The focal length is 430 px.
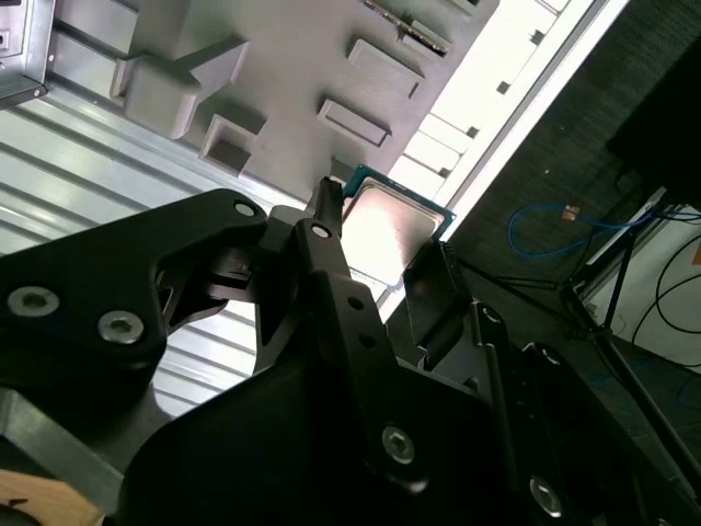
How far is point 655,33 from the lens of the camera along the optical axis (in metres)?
1.057

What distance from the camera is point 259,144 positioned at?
0.354m

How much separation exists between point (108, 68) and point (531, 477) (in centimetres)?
38.5

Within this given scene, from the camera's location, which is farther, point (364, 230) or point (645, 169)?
point (645, 169)

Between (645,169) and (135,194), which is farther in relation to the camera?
(645,169)

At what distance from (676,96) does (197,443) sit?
146.2 centimetres

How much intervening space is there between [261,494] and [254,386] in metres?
0.018

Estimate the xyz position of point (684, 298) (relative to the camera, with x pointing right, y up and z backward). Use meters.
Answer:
(1.042, -0.119, -1.334)

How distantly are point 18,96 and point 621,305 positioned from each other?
5.021ft

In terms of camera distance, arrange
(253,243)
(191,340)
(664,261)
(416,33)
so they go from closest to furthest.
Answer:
1. (253,243)
2. (416,33)
3. (191,340)
4. (664,261)

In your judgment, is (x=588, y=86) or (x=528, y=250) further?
(x=528, y=250)

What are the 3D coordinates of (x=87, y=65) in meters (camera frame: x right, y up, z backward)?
(-0.202, 0.150, -0.330)

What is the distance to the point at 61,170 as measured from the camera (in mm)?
377

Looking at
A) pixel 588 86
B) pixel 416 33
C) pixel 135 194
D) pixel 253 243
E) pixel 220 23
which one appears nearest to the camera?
pixel 253 243

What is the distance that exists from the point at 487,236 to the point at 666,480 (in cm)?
135.4

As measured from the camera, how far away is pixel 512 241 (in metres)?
1.394

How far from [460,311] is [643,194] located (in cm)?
143.6

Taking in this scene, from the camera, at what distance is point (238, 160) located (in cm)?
34.0

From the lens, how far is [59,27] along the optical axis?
1.038 ft

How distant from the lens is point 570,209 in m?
1.322

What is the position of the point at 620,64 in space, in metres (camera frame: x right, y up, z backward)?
(0.694, 0.503, -1.097)

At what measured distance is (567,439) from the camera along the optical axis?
0.096 metres

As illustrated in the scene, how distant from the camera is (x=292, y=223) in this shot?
0.121 meters
